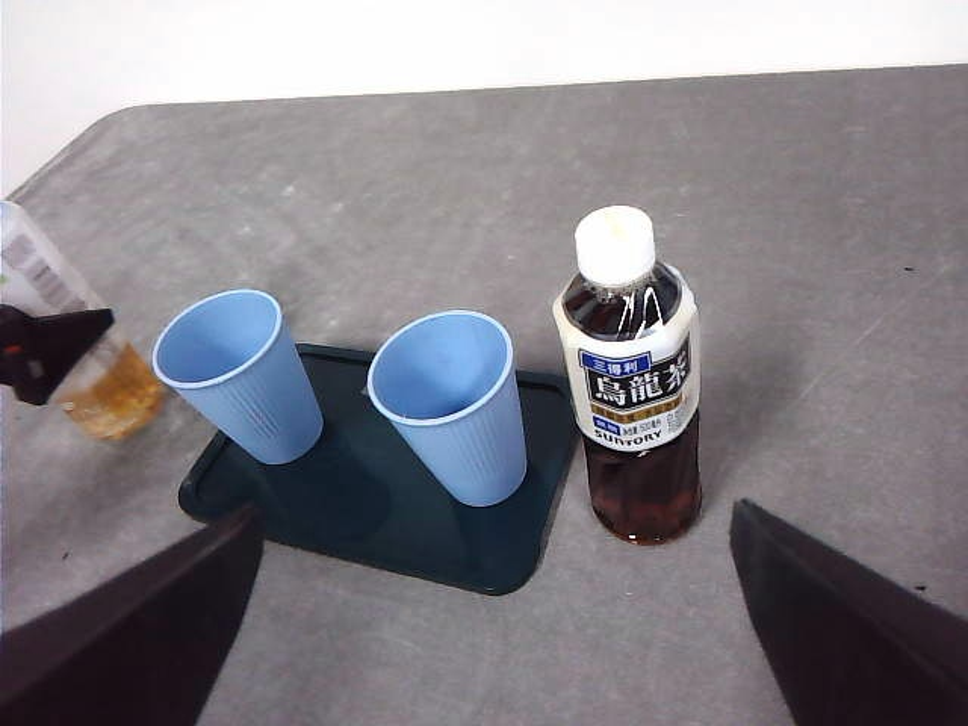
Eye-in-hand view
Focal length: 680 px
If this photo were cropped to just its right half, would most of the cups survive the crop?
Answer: no
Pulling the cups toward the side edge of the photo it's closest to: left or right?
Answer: left
